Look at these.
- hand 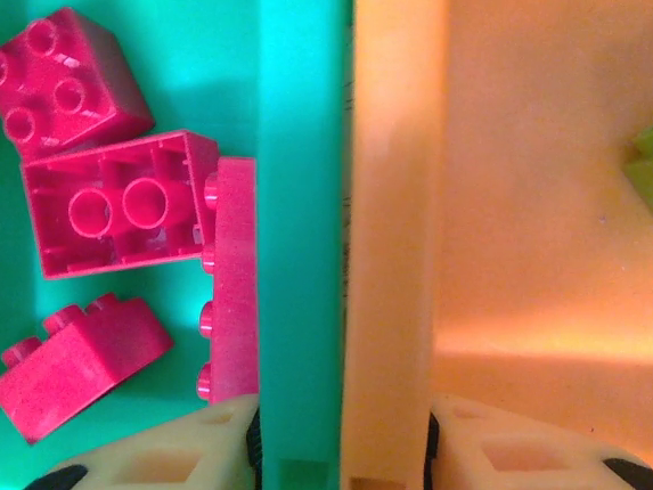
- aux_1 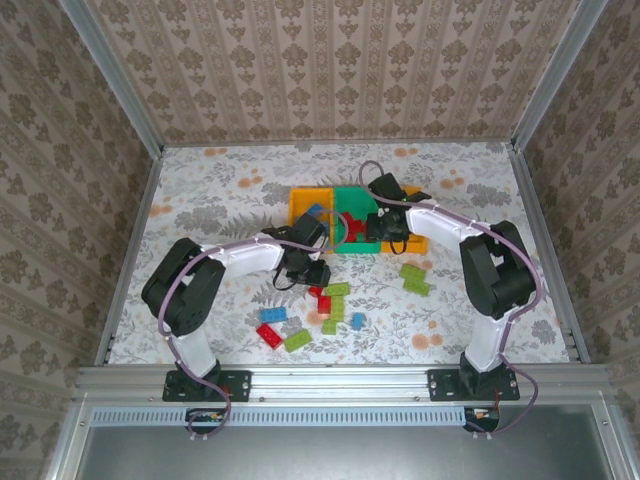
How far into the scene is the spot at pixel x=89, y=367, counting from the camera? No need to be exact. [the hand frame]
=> Estimated at 5 inches.
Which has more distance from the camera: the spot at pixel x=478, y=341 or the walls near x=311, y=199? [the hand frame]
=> The spot at pixel x=478, y=341 is further.
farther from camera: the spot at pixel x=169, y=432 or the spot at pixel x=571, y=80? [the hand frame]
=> The spot at pixel x=571, y=80 is further away.
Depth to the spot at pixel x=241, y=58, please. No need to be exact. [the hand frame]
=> Its depth is about 5 inches.
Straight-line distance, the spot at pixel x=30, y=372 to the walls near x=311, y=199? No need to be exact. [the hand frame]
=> Around 4 inches, point to point.
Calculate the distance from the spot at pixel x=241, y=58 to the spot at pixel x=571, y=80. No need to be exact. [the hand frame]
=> It's about 4 inches.
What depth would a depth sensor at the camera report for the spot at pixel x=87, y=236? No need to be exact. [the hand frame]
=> I'd estimate 5 inches.
